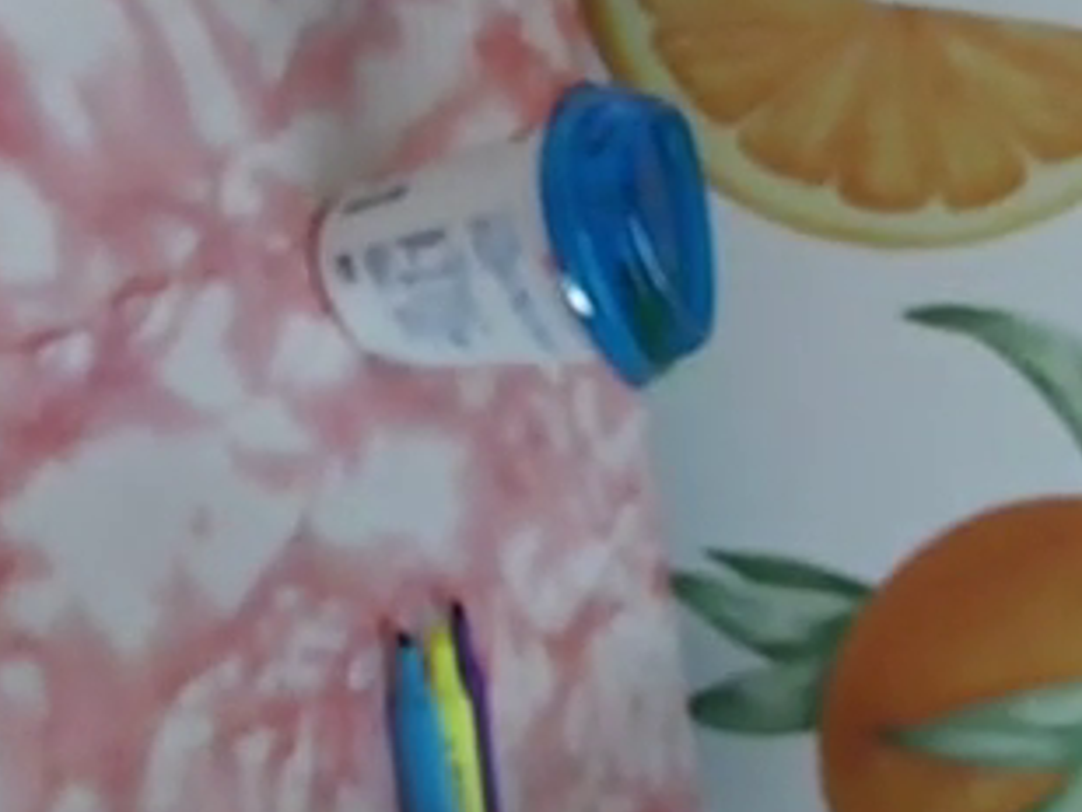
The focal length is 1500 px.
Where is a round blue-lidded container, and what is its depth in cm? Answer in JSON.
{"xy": [530, 243], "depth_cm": 43.9}
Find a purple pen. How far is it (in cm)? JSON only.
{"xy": [488, 733], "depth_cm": 49.5}
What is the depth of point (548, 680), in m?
0.579
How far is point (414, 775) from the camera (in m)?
0.460
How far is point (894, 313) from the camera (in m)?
0.758
